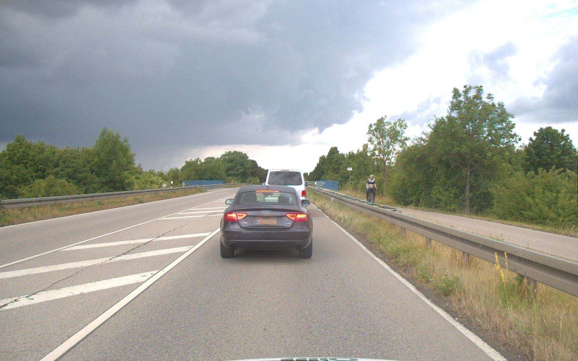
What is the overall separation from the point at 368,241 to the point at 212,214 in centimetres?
1089

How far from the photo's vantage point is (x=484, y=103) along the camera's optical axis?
23283 mm

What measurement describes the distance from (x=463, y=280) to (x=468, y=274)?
0.76 feet

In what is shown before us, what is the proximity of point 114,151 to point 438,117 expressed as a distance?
2450 centimetres

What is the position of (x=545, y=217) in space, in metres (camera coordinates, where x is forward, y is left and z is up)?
(18.19, -9.42, -1.44)

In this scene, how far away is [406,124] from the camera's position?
124 feet

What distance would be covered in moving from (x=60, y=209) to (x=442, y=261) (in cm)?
1794

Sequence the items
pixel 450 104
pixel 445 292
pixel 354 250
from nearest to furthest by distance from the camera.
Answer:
pixel 445 292, pixel 354 250, pixel 450 104

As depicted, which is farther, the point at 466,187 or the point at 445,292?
the point at 466,187

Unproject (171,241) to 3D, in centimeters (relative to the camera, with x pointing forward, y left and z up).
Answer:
(1202, 302, -150)

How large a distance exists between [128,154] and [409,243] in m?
31.6

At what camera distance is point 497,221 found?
18.5m

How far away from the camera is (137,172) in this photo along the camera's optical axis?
46450 mm

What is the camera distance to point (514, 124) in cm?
2250

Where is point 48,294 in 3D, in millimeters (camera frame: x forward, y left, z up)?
(6484, 3271, -1483)

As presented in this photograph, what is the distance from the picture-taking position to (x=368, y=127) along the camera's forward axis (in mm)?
39964

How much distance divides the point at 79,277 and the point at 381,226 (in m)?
8.44

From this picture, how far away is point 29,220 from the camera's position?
17.0 metres

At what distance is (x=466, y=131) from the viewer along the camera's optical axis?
2375cm

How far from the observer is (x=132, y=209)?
80.9 feet

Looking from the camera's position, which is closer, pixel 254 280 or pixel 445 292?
pixel 445 292

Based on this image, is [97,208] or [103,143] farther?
[103,143]

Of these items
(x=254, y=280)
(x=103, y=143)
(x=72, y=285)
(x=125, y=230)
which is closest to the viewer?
(x=72, y=285)
